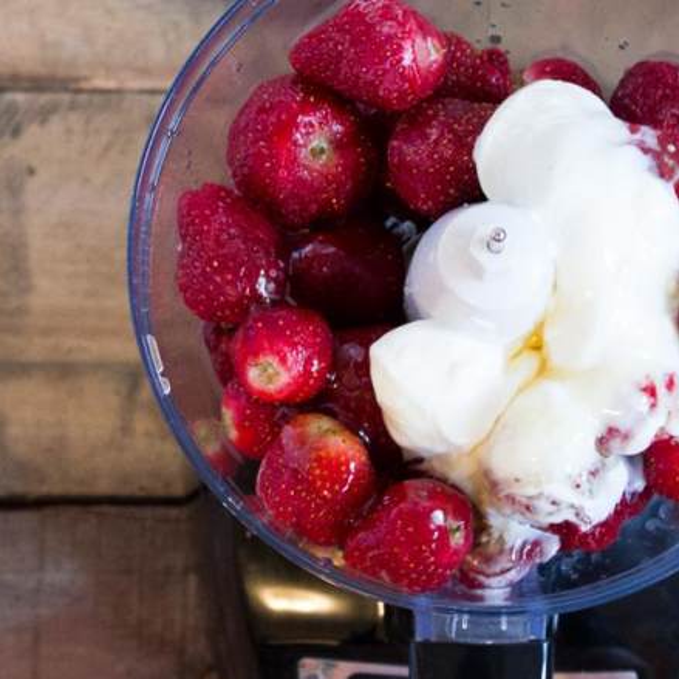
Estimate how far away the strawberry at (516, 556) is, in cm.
67.1
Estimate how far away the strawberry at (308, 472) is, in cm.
66.4
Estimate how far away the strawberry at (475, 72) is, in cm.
68.9
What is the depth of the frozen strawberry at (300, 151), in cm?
67.9
